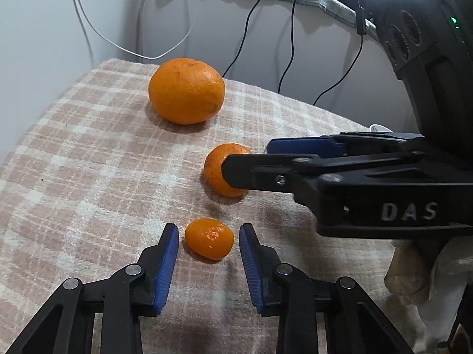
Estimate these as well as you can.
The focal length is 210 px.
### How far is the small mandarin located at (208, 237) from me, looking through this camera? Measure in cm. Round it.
The distance between the lens and the small mandarin located at (208, 237) is 12 centimetres.

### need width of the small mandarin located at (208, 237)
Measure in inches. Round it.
Measured across, the small mandarin located at (208, 237) comes to 1 inch.

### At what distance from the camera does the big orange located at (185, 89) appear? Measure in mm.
The depth of the big orange located at (185, 89) is 166 millimetres.

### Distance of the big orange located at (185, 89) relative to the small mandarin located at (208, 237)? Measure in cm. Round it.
The straight-line distance between the small mandarin located at (208, 237) and the big orange located at (185, 89) is 12 centimetres.

